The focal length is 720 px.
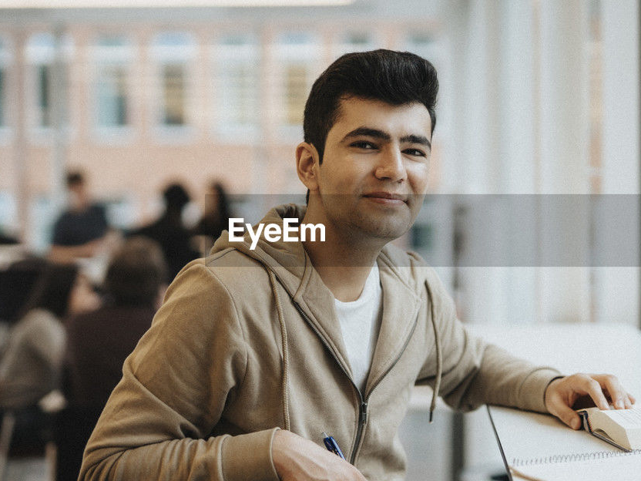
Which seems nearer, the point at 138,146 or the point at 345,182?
the point at 345,182

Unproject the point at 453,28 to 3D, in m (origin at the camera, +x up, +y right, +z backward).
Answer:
(1.76, 1.10, -5.89)

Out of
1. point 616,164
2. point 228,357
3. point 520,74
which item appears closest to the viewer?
point 228,357

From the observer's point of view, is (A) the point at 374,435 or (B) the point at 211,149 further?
(B) the point at 211,149

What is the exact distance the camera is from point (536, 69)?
244 centimetres

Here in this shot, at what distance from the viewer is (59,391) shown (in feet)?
8.57

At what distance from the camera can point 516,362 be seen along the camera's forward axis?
1.40m

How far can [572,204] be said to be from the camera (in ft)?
7.58

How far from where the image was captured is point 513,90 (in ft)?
12.2

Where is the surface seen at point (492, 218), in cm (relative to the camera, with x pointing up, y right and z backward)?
(12, 98, -404)

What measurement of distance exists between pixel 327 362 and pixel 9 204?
8.04 metres

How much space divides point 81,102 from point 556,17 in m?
7.91

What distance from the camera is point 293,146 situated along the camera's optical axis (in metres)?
1.26

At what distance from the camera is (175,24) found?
7.41 metres

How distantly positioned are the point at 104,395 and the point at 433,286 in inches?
47.2

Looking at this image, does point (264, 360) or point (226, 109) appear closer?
point (264, 360)

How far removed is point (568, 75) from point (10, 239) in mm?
4802

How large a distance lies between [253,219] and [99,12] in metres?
5.95

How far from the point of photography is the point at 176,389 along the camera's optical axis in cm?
106

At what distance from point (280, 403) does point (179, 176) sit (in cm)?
851

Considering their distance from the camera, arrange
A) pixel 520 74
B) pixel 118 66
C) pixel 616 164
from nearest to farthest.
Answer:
pixel 616 164, pixel 520 74, pixel 118 66

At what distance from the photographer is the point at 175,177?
9089mm

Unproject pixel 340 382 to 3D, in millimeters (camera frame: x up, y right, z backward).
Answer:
(-232, 34, -1181)
